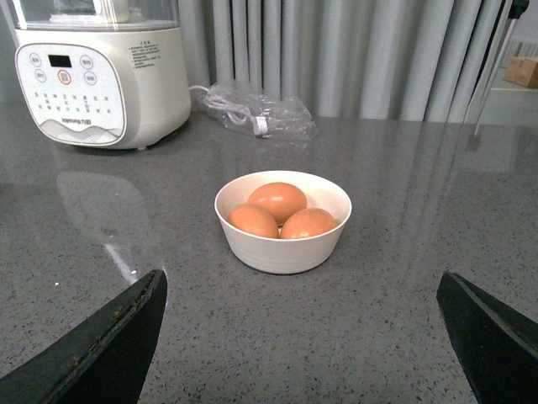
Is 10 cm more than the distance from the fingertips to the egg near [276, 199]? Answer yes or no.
no

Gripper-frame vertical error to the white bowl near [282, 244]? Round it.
8 cm down

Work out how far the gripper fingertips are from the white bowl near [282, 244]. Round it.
~14 cm

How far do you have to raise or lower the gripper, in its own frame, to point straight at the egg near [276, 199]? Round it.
8 cm down

